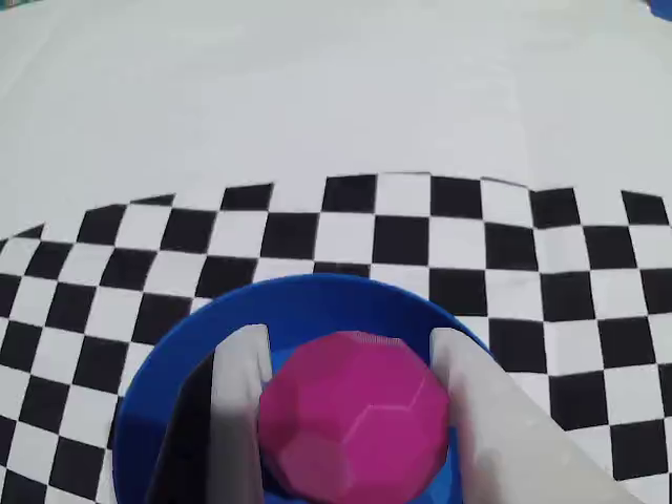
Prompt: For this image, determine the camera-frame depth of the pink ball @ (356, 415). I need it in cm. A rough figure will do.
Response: 8

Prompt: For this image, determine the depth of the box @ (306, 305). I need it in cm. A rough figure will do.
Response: 16

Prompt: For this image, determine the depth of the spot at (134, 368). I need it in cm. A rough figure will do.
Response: 17

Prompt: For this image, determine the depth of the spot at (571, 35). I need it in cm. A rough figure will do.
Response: 29

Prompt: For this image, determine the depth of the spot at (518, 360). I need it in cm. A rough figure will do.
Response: 18

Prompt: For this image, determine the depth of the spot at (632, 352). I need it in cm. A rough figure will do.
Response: 17

